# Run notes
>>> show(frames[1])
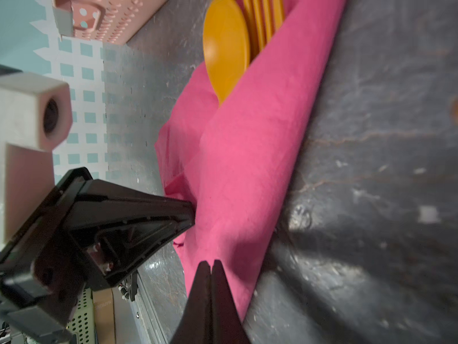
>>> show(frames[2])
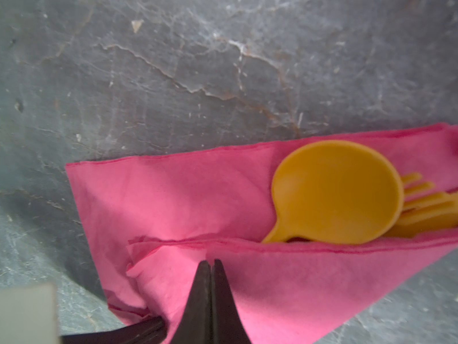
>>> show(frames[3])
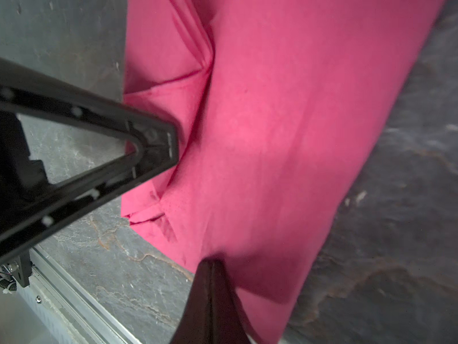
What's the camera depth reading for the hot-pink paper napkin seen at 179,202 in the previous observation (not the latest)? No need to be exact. Approximately 4in
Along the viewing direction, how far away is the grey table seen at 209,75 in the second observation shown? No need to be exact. Approximately 3in
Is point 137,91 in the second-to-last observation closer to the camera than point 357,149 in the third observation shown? No
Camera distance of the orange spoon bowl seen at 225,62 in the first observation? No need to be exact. Approximately 4in
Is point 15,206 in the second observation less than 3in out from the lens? No
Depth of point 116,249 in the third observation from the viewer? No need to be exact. Approximately 5in
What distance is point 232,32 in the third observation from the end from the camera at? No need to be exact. Approximately 3in
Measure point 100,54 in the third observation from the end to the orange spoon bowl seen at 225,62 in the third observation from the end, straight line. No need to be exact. Approximately 26in
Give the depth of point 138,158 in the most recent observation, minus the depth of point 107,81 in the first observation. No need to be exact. -15in
